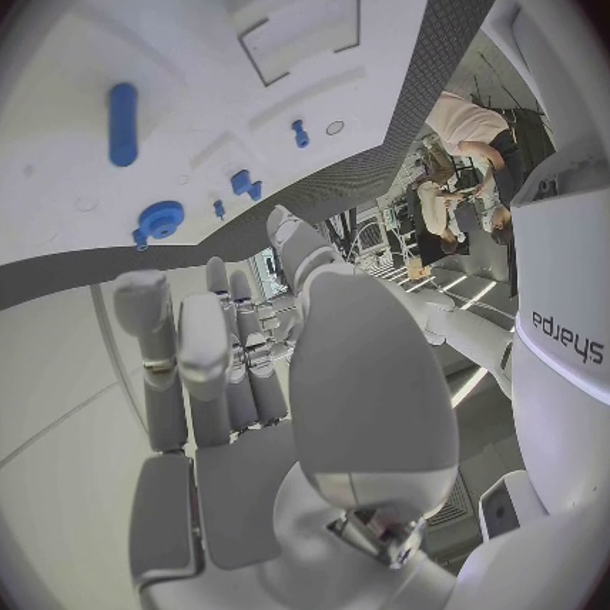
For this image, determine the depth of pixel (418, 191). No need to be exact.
163 cm
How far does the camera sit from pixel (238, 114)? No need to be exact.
12 cm
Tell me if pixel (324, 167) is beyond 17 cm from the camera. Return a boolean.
true
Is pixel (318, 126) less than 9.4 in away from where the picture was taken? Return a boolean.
true
